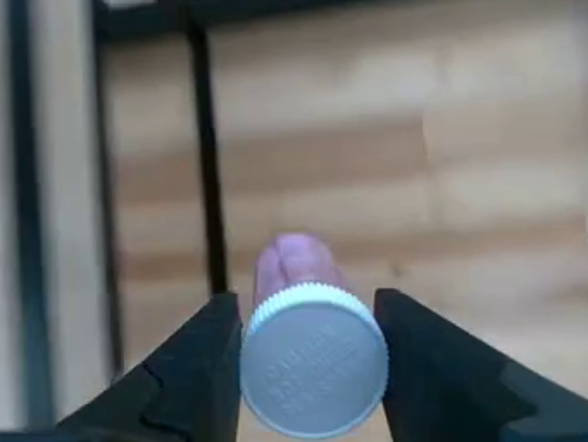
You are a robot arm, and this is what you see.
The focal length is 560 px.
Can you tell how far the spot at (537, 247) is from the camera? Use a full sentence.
The range from the camera to the spot at (537, 247) is 29.9 cm.
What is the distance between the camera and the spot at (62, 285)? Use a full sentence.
The spot at (62, 285) appears at a camera distance of 17.2 cm.
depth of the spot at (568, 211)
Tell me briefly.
The camera depth at the spot at (568, 211) is 29.8 cm.
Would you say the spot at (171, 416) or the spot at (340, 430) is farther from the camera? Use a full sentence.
Of the spot at (171, 416) and the spot at (340, 430), the more remote from the camera is the spot at (340, 430).
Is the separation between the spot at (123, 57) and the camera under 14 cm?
no
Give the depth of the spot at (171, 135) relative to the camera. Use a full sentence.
The spot at (171, 135) appears at a camera distance of 32.7 cm.
